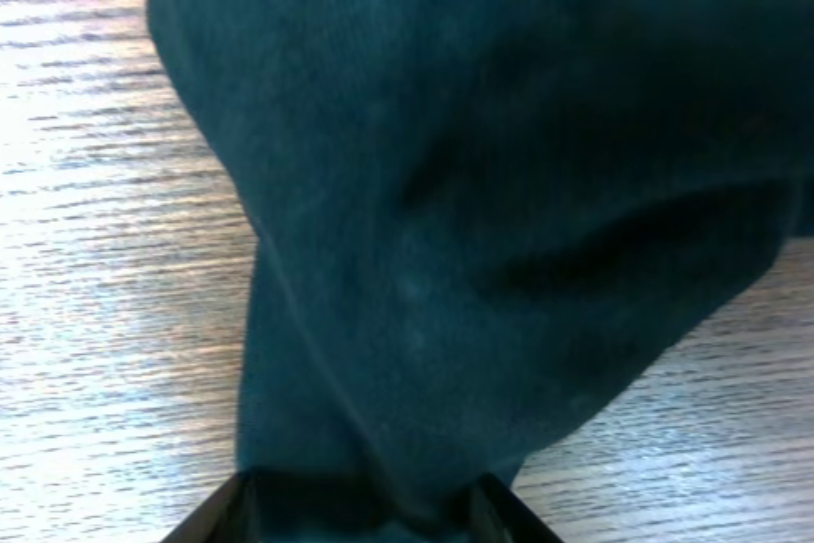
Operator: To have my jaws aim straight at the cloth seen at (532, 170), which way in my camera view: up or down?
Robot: up
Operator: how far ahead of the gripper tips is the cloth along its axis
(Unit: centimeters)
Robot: 0.7 cm
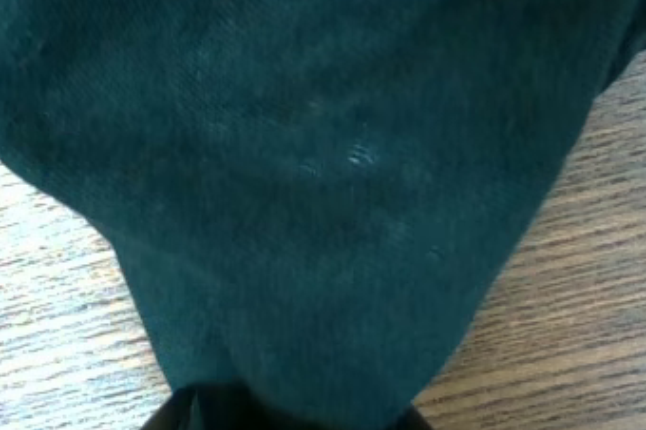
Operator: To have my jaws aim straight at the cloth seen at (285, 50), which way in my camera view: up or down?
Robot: up
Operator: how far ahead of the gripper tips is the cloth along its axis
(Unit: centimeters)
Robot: 0.7 cm
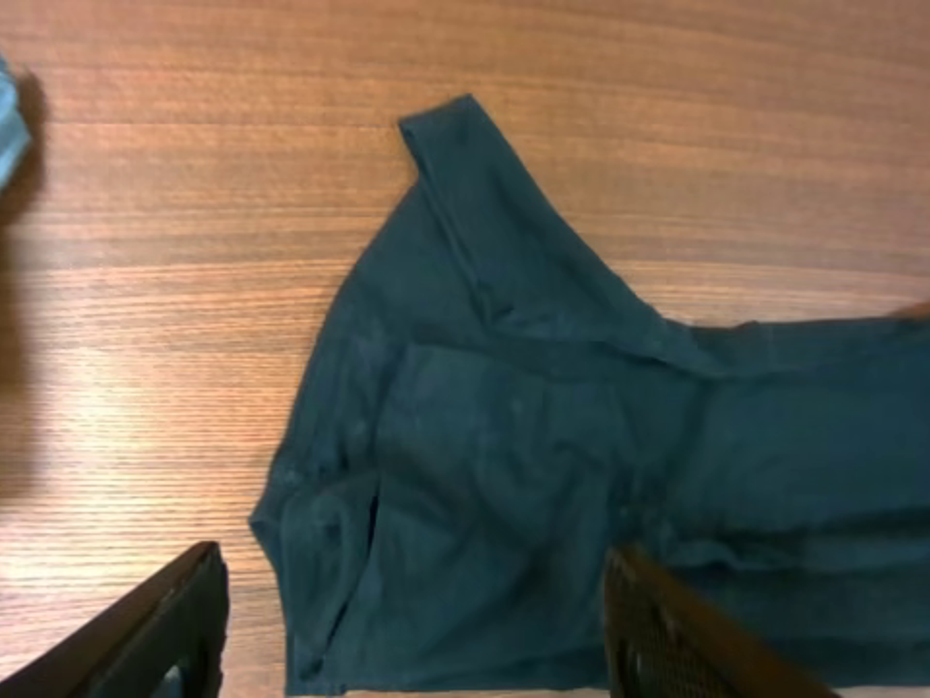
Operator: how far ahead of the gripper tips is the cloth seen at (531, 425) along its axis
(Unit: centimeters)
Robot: 18.2 cm
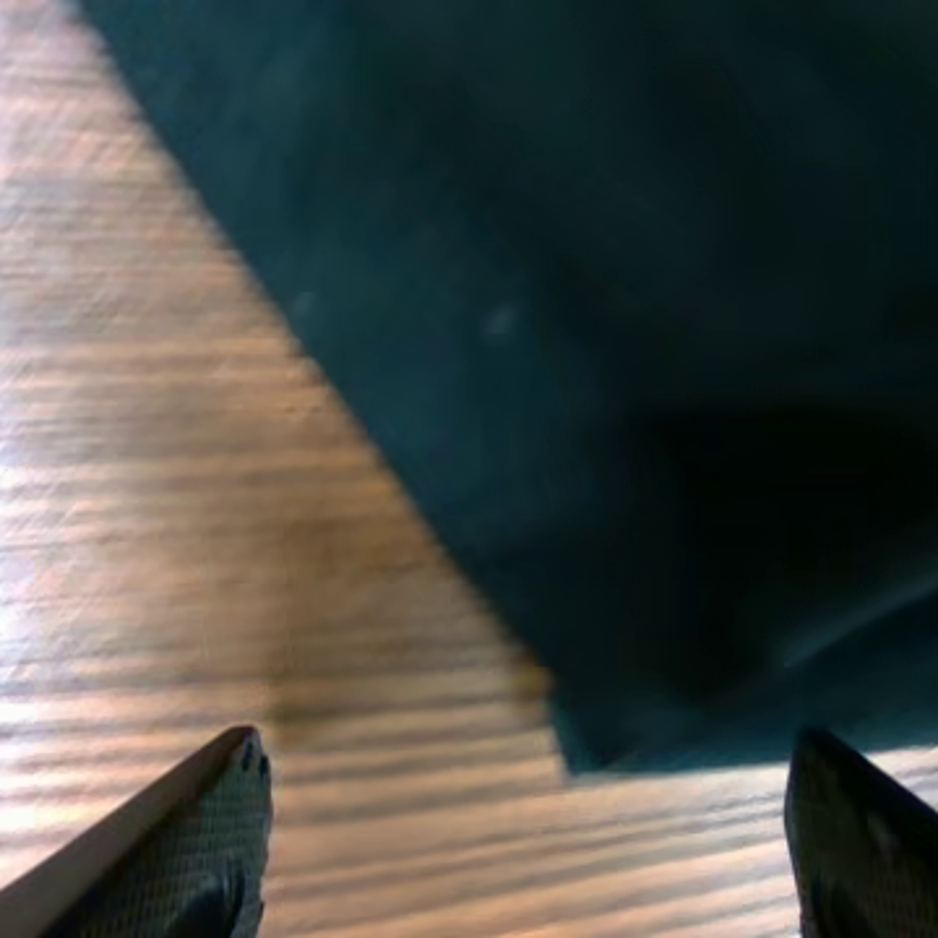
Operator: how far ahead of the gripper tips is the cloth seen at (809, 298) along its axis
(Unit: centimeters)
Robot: 3.0 cm
